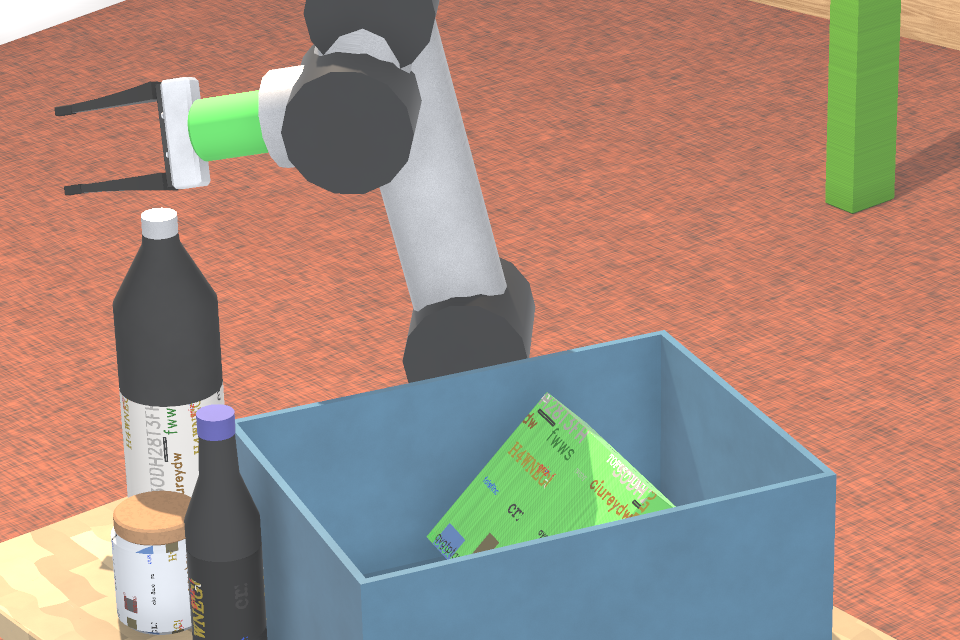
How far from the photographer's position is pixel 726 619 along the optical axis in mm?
2435

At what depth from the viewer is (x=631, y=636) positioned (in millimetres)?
2403

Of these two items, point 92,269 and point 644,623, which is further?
point 92,269

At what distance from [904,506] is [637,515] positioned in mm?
1722

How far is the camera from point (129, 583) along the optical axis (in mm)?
2541

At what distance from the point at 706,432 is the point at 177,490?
0.451 meters

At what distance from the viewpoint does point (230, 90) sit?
5.613 metres

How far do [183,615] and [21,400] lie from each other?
196.2cm

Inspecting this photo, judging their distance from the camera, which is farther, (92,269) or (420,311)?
(92,269)

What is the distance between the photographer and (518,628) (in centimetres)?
235.6

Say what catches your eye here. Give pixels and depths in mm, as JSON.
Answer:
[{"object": "jar", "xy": [151, 562], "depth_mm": 2525}]

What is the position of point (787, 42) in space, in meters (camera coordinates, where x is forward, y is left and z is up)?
(5.778, -0.573, 0.517)

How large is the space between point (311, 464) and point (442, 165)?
0.285 meters

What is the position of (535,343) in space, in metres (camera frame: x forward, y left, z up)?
(4.600, -0.082, -0.035)

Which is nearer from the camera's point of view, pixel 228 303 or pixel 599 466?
pixel 599 466

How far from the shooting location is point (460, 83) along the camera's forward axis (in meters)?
5.618

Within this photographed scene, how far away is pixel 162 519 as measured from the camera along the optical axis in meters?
2.533

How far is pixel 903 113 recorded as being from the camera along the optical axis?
543.0 cm
